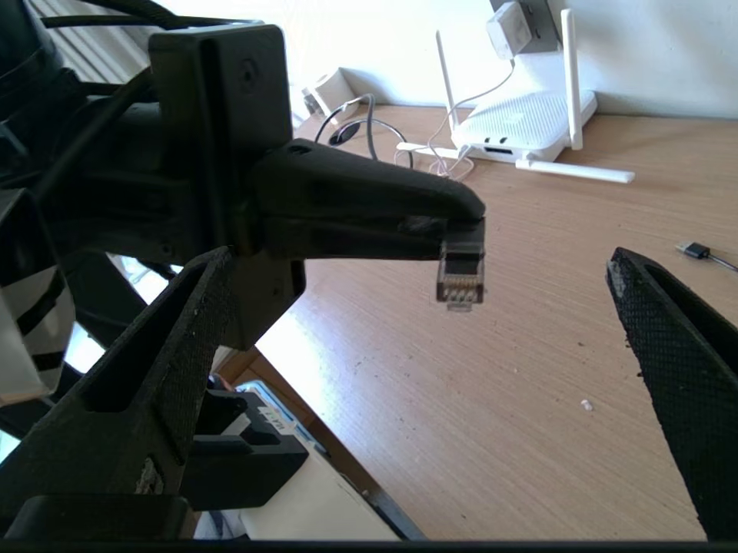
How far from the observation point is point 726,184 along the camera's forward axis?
1.583 ft

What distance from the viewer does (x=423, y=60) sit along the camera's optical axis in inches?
35.25

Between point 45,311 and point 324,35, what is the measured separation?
3.473ft

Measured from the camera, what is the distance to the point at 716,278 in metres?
0.430

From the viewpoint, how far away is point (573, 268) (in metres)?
0.525

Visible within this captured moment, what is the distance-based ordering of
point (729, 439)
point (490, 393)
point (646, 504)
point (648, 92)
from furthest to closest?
point (648, 92) > point (490, 393) > point (646, 504) > point (729, 439)

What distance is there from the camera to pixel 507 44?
0.649 meters

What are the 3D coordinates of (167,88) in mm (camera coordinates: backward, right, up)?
(-161, -64, 60)

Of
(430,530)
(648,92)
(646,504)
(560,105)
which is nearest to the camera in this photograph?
(646,504)

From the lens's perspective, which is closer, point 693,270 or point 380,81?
point 693,270

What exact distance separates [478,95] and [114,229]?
710 mm

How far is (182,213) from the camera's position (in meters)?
0.175

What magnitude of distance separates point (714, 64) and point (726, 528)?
600mm

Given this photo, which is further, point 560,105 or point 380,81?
point 380,81

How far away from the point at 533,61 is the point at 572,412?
20.23 inches

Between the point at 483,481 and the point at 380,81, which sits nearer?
the point at 483,481

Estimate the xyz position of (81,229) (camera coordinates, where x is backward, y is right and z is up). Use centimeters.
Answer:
(-19.0, -10.7, 1.8)

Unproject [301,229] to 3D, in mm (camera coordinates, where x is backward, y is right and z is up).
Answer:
(-179, -24, 17)

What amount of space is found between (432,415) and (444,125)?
57.6cm

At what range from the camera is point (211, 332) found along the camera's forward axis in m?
0.107

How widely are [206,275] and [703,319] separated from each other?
0.100 meters

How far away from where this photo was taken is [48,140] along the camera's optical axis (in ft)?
0.608

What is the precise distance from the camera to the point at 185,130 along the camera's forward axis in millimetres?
165
